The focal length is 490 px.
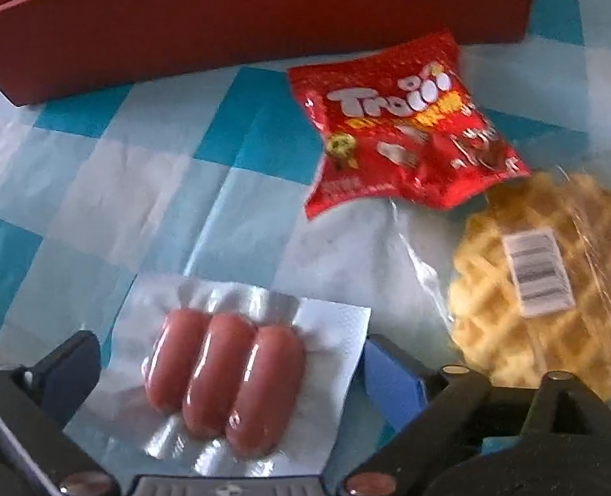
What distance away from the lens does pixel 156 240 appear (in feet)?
0.641

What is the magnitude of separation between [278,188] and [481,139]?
8.3 cm

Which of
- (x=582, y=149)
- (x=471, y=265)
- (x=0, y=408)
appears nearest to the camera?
(x=0, y=408)

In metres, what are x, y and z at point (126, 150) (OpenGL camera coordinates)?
(-0.084, 0.047, -0.218)

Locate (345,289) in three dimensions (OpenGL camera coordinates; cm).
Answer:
(1.5, -1.5, -17.5)

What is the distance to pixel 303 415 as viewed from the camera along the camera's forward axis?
159mm

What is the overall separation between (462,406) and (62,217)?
0.195 meters

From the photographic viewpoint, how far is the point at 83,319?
0.609 feet

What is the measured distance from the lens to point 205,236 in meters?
0.193

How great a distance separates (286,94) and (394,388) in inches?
5.78

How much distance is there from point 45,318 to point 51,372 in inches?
4.16

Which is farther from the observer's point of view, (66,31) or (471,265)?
(66,31)

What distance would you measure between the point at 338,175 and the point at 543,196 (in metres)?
0.071

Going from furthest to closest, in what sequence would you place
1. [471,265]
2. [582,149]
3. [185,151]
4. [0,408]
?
1. [185,151]
2. [582,149]
3. [471,265]
4. [0,408]

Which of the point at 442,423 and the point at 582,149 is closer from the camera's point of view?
the point at 442,423

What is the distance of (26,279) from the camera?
7.80 inches

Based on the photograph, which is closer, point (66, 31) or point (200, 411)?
point (200, 411)

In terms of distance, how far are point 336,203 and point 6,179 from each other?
7.23 inches

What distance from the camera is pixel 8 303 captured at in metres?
0.195

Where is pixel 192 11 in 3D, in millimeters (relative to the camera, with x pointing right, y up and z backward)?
(-47, 106, -195)

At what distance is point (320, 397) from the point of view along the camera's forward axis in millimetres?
161

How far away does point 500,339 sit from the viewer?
13.5cm

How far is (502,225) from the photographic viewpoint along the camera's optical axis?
0.149 meters
